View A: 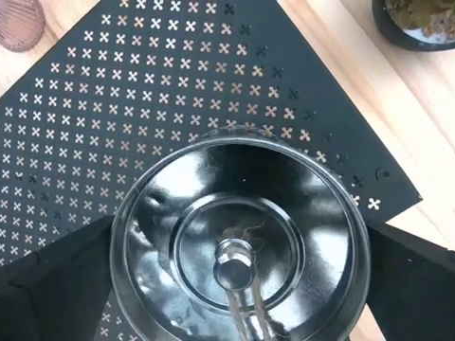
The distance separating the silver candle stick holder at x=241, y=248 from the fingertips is 0.8 inches.
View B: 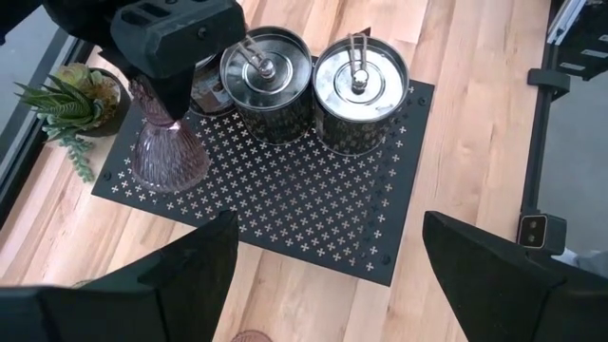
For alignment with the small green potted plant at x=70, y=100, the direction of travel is left.
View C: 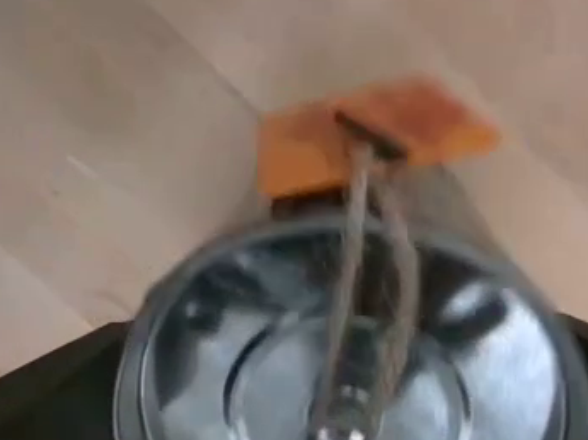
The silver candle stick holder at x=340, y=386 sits 0.8 inches from the gripper's fingertips.
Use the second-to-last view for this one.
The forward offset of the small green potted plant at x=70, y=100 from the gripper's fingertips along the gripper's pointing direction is 11.9 inches.
